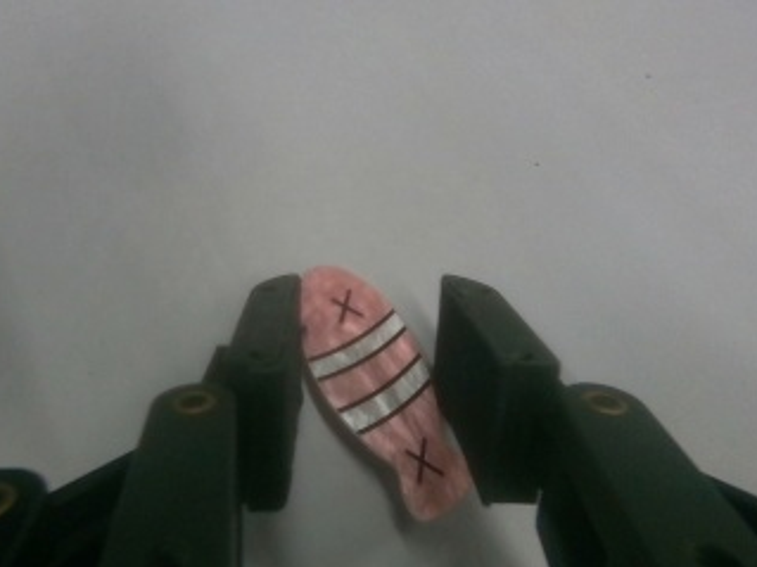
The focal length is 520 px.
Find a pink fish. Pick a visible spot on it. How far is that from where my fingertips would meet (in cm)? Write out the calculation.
Where the fingertips would meet: at (364, 324), depth ≈ 11.2 cm
Pink fish: at (369, 368), depth ≈ 10.7 cm
Ahead = object depth - fingertip depth = 10.7 - 11.2 = -0.5 cm
Right of the fingertips ≈ 0.1 cm
Down from the fingertips ≈ 0.9 cm
Straight-line distance = √(ahead² + right² + down²) = √((-0.5)² + 0.1² + 0.9²) = 1.0 cm
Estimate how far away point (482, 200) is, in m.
0.131
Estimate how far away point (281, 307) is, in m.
0.086
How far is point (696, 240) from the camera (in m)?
0.126
